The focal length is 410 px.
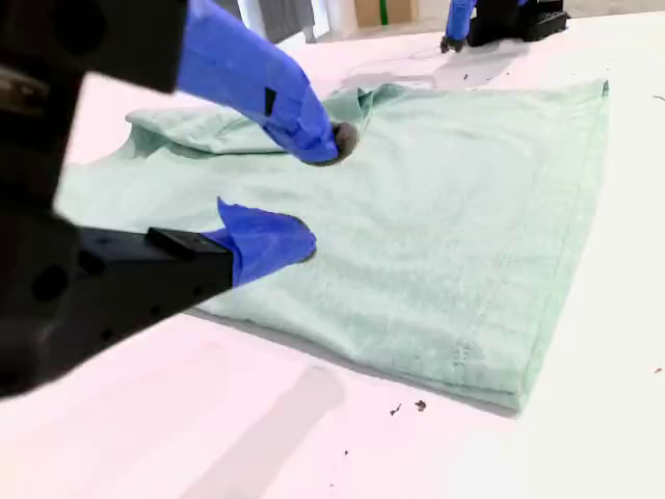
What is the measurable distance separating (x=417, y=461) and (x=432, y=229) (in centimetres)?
15.3

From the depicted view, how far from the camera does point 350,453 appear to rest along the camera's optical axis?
177 mm

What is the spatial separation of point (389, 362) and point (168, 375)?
0.124 m

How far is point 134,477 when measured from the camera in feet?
0.611

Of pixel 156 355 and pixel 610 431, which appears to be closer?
pixel 610 431

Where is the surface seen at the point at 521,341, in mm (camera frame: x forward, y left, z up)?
(199, -91, -42)

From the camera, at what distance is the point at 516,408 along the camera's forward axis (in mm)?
178

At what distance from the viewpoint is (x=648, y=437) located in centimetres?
16.0

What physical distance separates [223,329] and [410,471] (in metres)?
0.136

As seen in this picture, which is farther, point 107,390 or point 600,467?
point 107,390

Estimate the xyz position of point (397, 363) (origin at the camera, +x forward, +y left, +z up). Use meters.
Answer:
(0.205, -0.031, -0.054)

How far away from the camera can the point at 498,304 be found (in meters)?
0.219

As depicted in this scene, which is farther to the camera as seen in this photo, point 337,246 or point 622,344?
point 337,246

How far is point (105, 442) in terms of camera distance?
204 mm

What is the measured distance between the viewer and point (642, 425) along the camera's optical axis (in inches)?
6.44

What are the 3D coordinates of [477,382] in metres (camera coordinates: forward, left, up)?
(0.189, -0.066, -0.059)

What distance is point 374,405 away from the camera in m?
0.192

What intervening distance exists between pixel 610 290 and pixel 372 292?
12.8cm

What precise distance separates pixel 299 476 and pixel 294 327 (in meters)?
0.080

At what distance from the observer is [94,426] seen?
0.212 m

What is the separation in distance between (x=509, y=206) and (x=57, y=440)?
30.3cm
